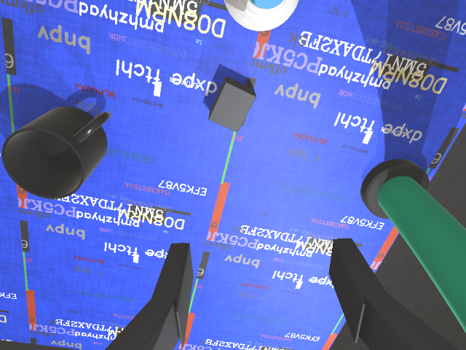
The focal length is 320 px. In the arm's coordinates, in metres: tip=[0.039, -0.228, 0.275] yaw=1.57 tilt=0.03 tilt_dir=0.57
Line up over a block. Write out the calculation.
Block: pixel (231, 104)
Spot straight below the gripper: (239, 103)
Error right in the picture ≈ -0.009 m
Error up in the picture ≈ -0.001 m
Picture right, in the arm's axes = (cos(yaw), sin(yaw)) = (cos(1.57), sin(1.57)) = (0.001, 1.000)
Picture up, in the arm's axes = (-sin(yaw), cos(yaw)) = (-1.000, 0.001)
Move = error right × picture right + error up × picture up = -0.009 × (0.001, 1.000) + (-0.001) × (-1.000, 0.001) = (0.001, -0.009) m
New position = tip + move = (0.039, -0.228) + (0.001, -0.009) = (0.040, -0.237) m
Length of the move = √(0.001² + (-0.009)²) = 0.009 m
Already lined up (within 0.02 m)? 0.009 < 0.02, so yes
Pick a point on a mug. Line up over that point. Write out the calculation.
Mug: pixel (52, 157)
Spot straight below the gripper: (239, 103)
Error right in the picture ≈ -0.251 m
Error up in the picture ≈ -0.073 m
Picture right, in the arm's axes = (cos(yaw), sin(yaw)) = (cos(1.57), sin(1.57)) = (0.001, 1.000)
Picture up, in the arm's axes = (-sin(yaw), cos(yaw)) = (-1.000, 0.001)
Move = error right × picture right + error up × picture up = -0.251 × (0.001, 1.000) + (-0.073) × (-1.000, 0.001) = (0.073, -0.251) m
New position = tip + move = (0.039, -0.228) + (0.073, -0.251) = (0.112, -0.479) m
Length of the move = √(0.073² + (-0.251)²) = 0.261 m
Already lined up (within 0.02 m)? 0.261 ≥ 0.02, so no
